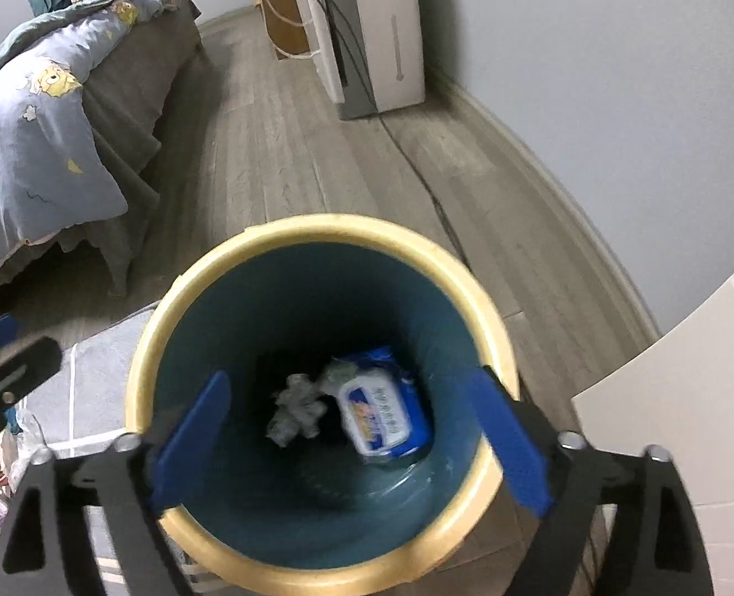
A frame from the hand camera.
direct distance the round waste bin seen at (x=319, y=574)–the surface at (x=180, y=356): 189 millimetres
range to the round waste bin seen at (x=319, y=574): 140 millimetres
depth of the surface at (x=207, y=43): 1546 millimetres
